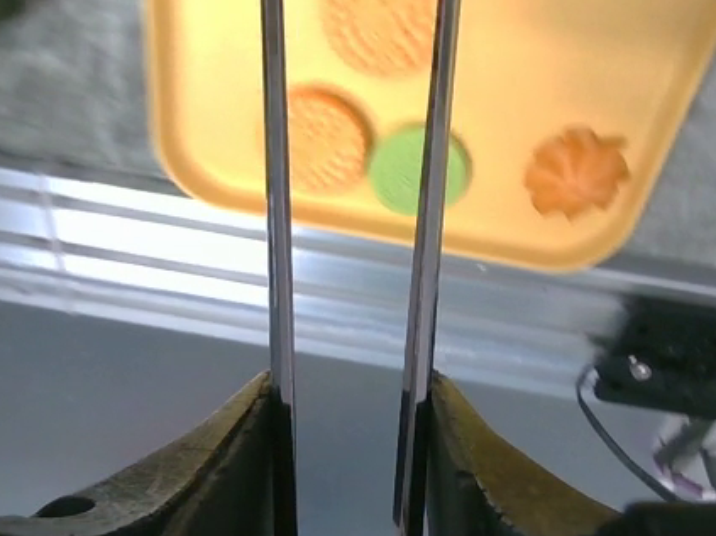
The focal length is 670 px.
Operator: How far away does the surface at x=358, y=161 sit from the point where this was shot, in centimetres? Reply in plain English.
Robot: The camera sees the surface at x=358, y=161 at a depth of 30 centimetres.
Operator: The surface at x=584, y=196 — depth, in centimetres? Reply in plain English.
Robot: From where the picture was taken, the surface at x=584, y=196 is about 29 centimetres away.
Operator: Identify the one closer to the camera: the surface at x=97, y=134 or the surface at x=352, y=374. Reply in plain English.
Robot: Between the surface at x=97, y=134 and the surface at x=352, y=374, the lens is nearest to the surface at x=97, y=134.
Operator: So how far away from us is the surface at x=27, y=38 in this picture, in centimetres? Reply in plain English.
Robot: Along the camera's viewing axis, the surface at x=27, y=38 is 30 centimetres out.
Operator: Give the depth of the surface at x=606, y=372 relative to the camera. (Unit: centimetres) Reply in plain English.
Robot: The surface at x=606, y=372 lies at roughly 36 centimetres from the camera.
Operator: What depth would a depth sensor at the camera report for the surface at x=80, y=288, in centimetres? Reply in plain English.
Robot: The camera sees the surface at x=80, y=288 at a depth of 38 centimetres.
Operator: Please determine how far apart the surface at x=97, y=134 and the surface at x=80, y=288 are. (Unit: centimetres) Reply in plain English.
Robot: Measured in 3D, the distance from the surface at x=97, y=134 to the surface at x=80, y=288 is 10 centimetres.
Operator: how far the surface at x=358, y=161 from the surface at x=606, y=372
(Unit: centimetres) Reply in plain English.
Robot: The surface at x=606, y=372 lies at a distance from the surface at x=358, y=161 of about 18 centimetres.
